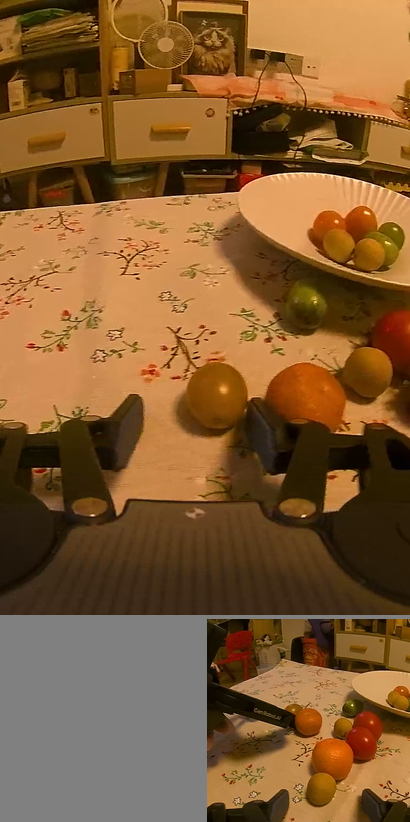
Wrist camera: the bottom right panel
Q1. Determine whether the red chair at pixel (x=237, y=648) is positioned at a distance of less than 0.8 meters from the camera. (Y/N)
A1. N

Q2. How far into the scene is the spot at pixel (x=326, y=782), counting from the camera, in m? Just the number.
A2. 0.15

Q3. The spot at pixel (x=244, y=626) from the spot at pixel (x=380, y=622), distance, in m? Just the number.
A3. 1.37

Q4. In terms of depth, which comes first from the camera: the spot at pixel (x=387, y=729) or the spot at pixel (x=267, y=669)?
A4. spot at pixel (x=387, y=729)

Q5. Tell me the distance from the viewpoint to the spot at pixel (x=232, y=670). Answer in m. Just the number.
A5. 1.88

